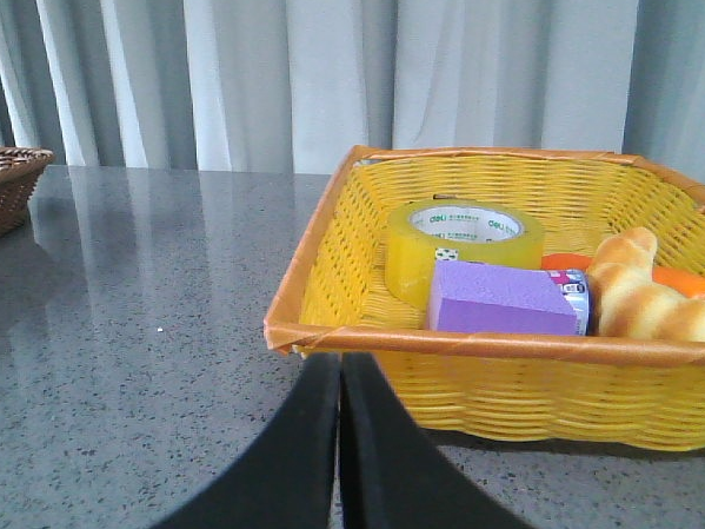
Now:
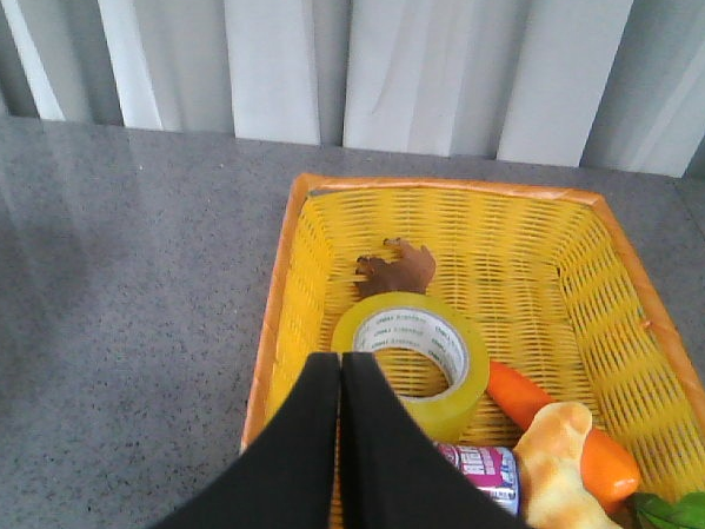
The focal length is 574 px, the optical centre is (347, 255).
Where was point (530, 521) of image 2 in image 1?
[598, 317]
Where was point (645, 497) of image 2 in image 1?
out of view
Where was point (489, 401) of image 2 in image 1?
hidden
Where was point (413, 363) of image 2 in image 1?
hidden
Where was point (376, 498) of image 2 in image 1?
on the gripper
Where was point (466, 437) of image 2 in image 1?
hidden
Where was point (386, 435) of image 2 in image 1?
on the gripper
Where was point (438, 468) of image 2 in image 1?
on the gripper
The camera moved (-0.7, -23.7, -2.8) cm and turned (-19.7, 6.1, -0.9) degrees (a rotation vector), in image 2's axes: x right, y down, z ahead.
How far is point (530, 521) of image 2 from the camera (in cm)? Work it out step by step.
Match in image 1: (598, 317)
Lens distortion: small
With the camera's turn undone = (598, 317) rotated by (19.7, -6.1, 0.9) degrees = (533, 122)
Disparity in y = 122 − 521 = -399 px
Pixels from centre = 122 − 255 = -133 px
Depth = (focal length × move down − pixels from centre × move ahead) / disparity = (574 × (-23.7) − (-133) × (-2.8)) / (-399) = (-13603.8 − 372.4) / (-399) = -13976.2 / (-399) = 35.0 cm
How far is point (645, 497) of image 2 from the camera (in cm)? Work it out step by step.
Match in image 1: out of view, so can't triangulate
Depth by eye ≈ 36.7 cm
